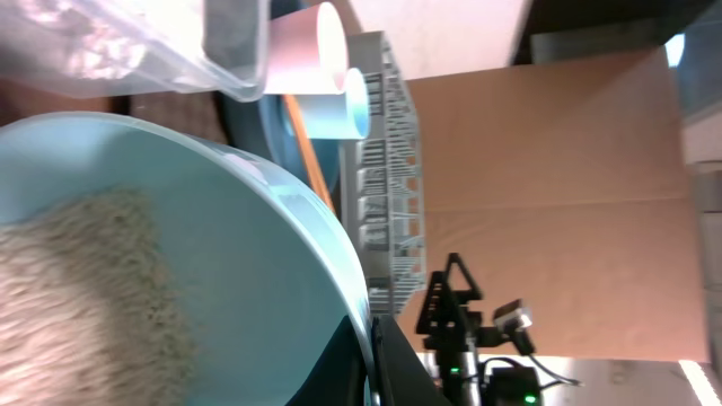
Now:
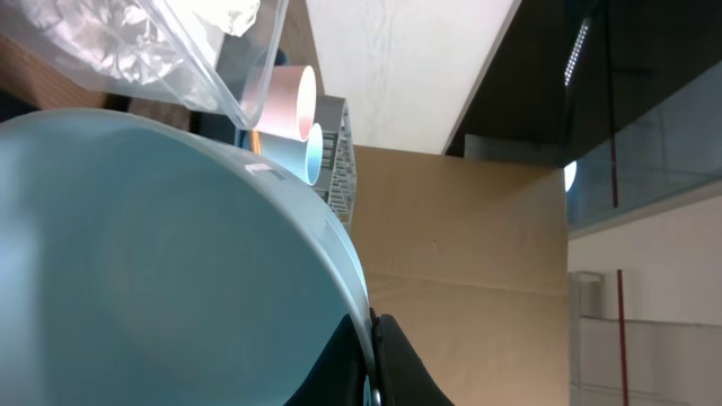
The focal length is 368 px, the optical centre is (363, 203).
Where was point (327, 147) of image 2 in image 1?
[373, 91]
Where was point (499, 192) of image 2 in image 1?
[583, 93]
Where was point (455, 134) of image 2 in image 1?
[521, 39]
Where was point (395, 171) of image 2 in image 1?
[457, 98]
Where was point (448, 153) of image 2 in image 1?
[515, 63]
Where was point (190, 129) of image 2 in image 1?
[214, 110]
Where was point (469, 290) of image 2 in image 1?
[564, 210]
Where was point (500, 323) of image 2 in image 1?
[605, 239]
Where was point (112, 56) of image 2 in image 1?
[74, 56]
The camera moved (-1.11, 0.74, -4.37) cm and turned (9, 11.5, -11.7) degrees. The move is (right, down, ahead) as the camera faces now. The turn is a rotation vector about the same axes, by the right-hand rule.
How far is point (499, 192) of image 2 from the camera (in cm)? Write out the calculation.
In image 1: (583, 93)
Lens distortion: small
Without the rotation = (583, 93) rotated by (-9, -11.5, 11.7) degrees = (499, 195)
Disparity in y = 195 - 192 = 3 px, too small to triangulate
Depth by eye: about 117.6 cm
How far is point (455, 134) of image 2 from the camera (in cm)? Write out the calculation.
In image 1: (521, 39)
Lens distortion: small
Without the rotation = (521, 39) rotated by (-9, -11.5, 11.7) degrees = (455, 136)
Disparity in y = 136 - 134 = 2 px, too small to triangulate
Depth by eye: about 107.1 cm
